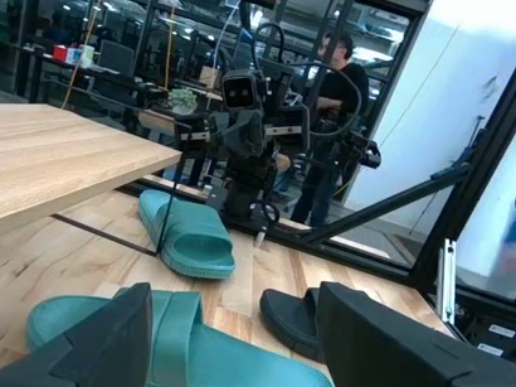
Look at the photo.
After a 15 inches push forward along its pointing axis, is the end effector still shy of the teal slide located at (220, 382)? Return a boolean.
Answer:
False
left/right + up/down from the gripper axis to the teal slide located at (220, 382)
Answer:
Right by 0.2 inches and down by 6.7 inches
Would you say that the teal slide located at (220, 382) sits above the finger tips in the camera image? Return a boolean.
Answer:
False
